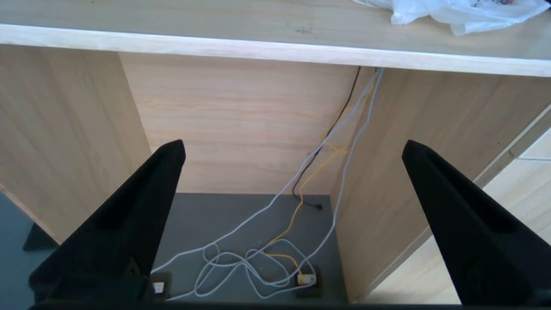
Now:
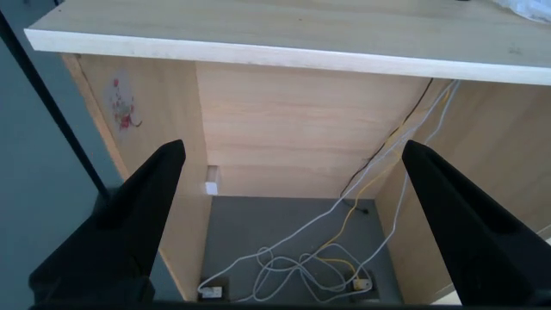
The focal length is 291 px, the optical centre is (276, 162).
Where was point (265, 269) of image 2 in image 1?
[209, 264]
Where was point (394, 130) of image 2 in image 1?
[333, 124]
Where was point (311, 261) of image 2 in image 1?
[257, 256]
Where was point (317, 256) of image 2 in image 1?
[263, 251]
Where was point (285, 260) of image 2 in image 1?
[230, 255]
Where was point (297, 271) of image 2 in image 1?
[241, 266]
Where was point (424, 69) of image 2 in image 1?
[146, 40]
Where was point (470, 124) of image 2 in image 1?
[390, 115]
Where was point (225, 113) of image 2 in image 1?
[159, 108]
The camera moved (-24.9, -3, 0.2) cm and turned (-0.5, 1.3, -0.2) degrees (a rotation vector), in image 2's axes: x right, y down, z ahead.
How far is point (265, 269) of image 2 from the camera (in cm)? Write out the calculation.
Match in image 1: (209, 264)
Lens distortion: small
Without the rotation = (209, 264) rotated by (0.5, -1.3, 0.2) degrees = (202, 261)
Parallax in x = 202 − 265 = -63 px
Pixels from centre = 202 − 276 = -74 px
Depth = (focal length × move right − pixels from centre × move ahead) ÷ parallax = (291 × (-24.9) − (-74) × 0.2) ÷ (-63) = (-7245.9 − (-14.8)) ÷ (-63) = -7231.1 ÷ (-63) = 114.8 cm
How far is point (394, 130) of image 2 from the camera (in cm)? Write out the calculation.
Match in image 1: (333, 124)
Lens distortion: small
Without the rotation = (333, 124) rotated by (0.5, -1.3, 0.2) degrees = (326, 122)
Parallax in x = 326 − 394 = -68 px
Pixels from centre = 326 − 276 = 50 px
Depth = (focal length × move right − pixels from centre × move ahead) ÷ parallax = (291 × (-24.9) − 50 × 0.2) ÷ (-68) = (-7245.9 − 10) ÷ (-68) = -7255.9 ÷ (-68) = 106.7 cm
